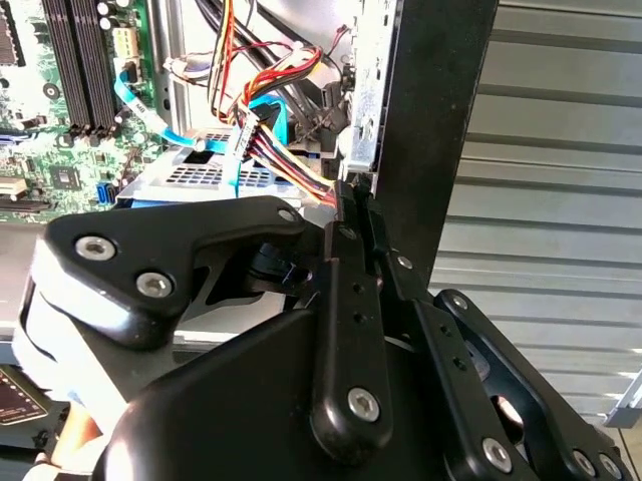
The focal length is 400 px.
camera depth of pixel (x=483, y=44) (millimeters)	148
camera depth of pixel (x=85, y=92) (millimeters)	299
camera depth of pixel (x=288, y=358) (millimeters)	75
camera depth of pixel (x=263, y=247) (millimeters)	110
